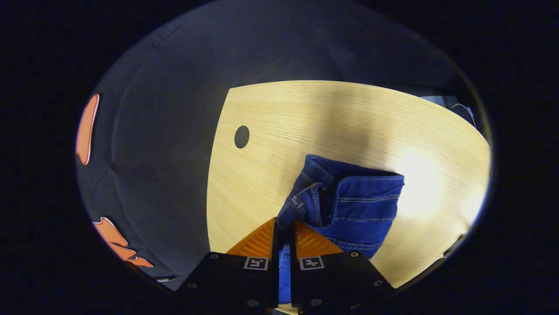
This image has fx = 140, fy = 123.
distance camera the point at <341, 114>
181 millimeters
From this vantage point, how far off is the point at <246, 124>?
305 millimeters
Give me the depth of the point at <308, 184>.
198 millimeters
Depth to the point at <385, 127>, please.
143 millimeters
Is the separation between the point at <287, 92> and the camera under 440 millimeters?
yes
Depth of the point at <336, 194> from the viewer?
157 millimeters
Is the point at <225, 195> more distant from the camera than 800 millimeters?
no
